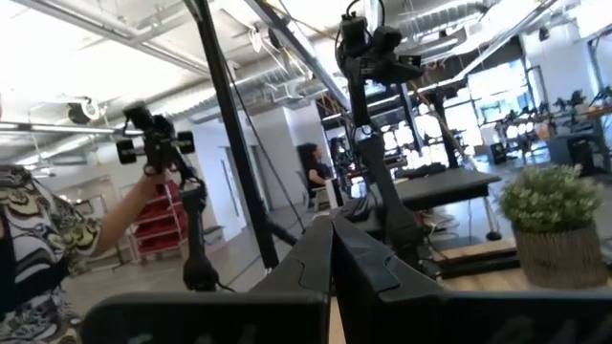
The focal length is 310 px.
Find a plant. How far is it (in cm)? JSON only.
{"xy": [549, 201], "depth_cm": 56.7}
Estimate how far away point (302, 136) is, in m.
5.182
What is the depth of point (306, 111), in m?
5.190
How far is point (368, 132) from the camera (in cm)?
86.3
